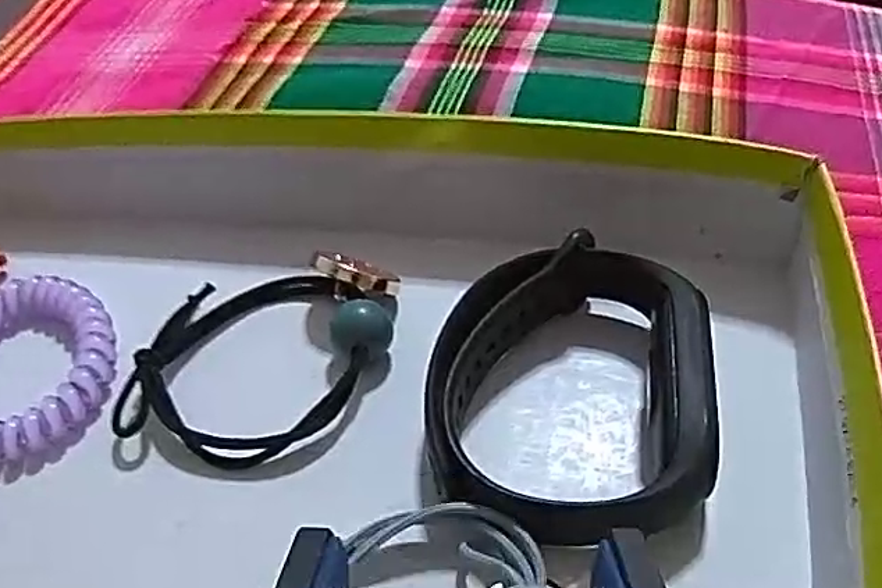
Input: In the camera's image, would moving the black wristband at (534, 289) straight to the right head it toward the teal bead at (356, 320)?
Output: no
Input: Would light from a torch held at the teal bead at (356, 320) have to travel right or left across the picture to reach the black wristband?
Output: right
